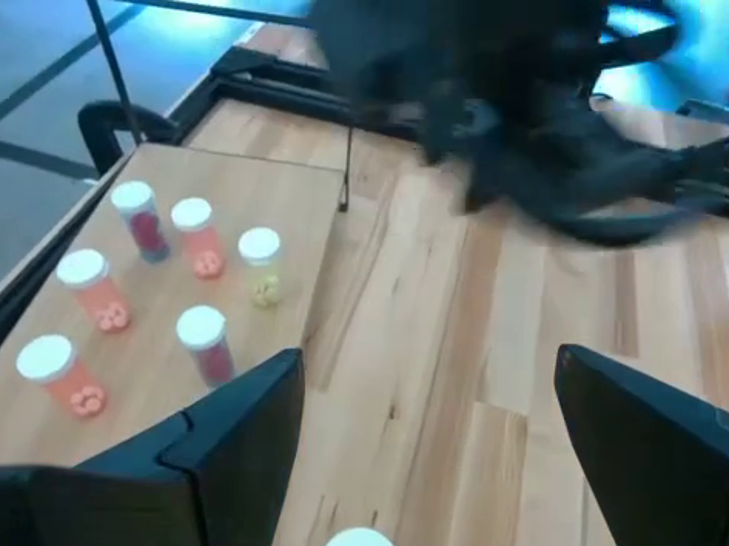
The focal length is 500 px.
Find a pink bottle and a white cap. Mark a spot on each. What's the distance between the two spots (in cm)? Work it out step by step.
Pink bottle: pixel (82, 269), depth ≈ 30.5 cm
White cap: pixel (45, 360), depth ≈ 26.6 cm
Gap across the image ≈ 5.0 cm
Depth gap = 30.5 - 26.6 = 3.9 cm
Total distance = sqrt(gap across the image^2 + depth gap^2) = sqrt(5.0^2 + 3.9^2) = 6.3 cm
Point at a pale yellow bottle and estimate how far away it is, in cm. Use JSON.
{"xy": [261, 239], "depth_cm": 32.8}
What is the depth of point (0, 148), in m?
1.70
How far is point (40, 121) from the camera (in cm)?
181.3
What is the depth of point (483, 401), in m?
0.39
